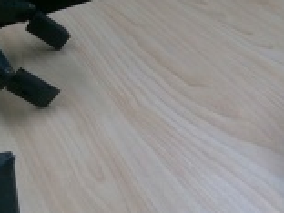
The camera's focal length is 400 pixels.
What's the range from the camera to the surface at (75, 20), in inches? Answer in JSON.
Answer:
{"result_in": 19.0}
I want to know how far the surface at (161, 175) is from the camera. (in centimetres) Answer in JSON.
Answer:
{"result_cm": 29.4}
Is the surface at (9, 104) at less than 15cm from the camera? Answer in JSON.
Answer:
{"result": false}
